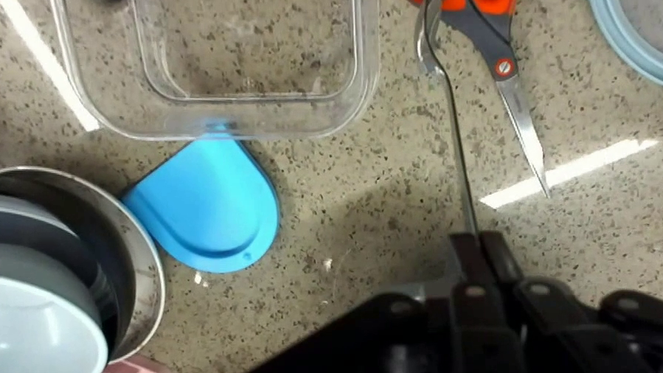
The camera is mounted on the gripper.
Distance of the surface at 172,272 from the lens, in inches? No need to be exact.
18 inches or so.
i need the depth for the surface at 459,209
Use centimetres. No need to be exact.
I'd say 41 centimetres.
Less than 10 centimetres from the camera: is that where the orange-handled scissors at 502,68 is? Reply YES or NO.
NO.
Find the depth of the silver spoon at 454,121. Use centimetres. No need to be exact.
Close to 39 centimetres.
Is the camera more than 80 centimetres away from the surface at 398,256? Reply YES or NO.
NO.
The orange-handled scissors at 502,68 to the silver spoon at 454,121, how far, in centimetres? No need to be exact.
Best guess: 5 centimetres.
